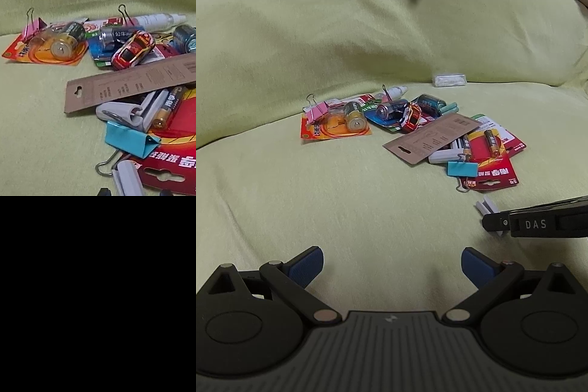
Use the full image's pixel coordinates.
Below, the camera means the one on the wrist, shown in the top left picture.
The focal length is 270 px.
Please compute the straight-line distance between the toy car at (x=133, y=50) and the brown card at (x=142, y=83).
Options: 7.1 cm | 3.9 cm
7.1 cm
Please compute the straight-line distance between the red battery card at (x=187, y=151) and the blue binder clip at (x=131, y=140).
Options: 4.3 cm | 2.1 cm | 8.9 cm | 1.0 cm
4.3 cm
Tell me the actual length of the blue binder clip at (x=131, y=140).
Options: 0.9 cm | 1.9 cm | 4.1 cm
4.1 cm
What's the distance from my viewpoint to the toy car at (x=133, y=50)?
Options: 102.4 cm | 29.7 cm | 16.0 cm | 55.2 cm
29.7 cm
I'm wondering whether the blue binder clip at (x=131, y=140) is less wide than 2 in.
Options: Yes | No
Yes
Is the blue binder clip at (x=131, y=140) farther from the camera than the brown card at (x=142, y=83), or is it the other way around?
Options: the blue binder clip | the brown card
the brown card
